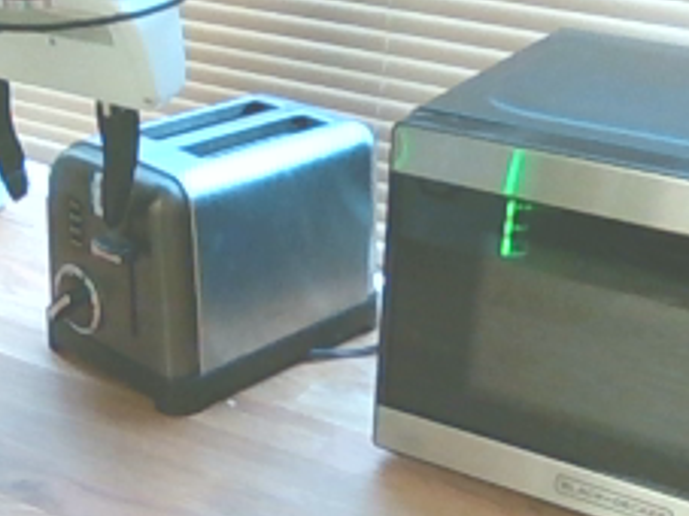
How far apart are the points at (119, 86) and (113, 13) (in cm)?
4.7
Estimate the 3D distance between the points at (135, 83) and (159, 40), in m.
0.032
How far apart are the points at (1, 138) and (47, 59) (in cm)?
9.2
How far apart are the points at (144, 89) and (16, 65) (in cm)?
10.3
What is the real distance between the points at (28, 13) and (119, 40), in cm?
7.3
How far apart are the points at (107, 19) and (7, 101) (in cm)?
13.0
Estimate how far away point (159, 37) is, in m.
0.727
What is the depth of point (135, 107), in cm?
78.3
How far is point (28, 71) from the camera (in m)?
0.787
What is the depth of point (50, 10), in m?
0.753
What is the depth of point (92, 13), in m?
0.737
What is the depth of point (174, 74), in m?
0.747
